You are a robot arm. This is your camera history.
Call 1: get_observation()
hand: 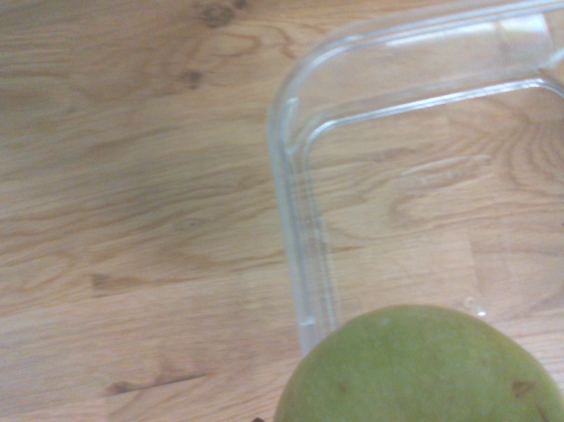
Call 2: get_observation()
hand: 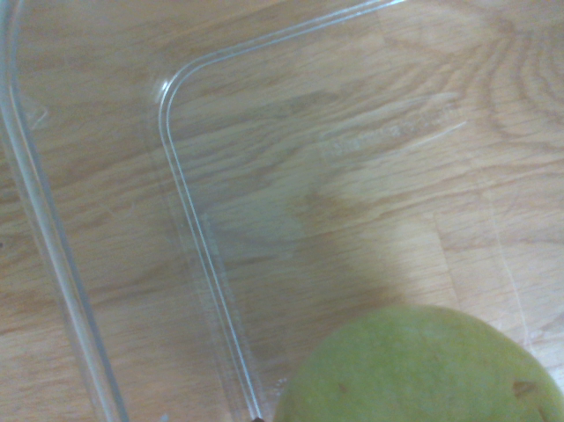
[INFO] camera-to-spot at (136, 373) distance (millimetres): 238
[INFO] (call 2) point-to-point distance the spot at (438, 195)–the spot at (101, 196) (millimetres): 146
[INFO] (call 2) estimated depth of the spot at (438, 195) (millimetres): 232
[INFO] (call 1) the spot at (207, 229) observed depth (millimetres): 314
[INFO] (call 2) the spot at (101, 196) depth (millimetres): 235
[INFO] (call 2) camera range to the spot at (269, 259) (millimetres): 235
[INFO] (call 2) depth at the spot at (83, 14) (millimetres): 231
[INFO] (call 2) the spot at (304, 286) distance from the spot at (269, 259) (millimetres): 20
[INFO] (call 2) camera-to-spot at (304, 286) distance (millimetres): 235
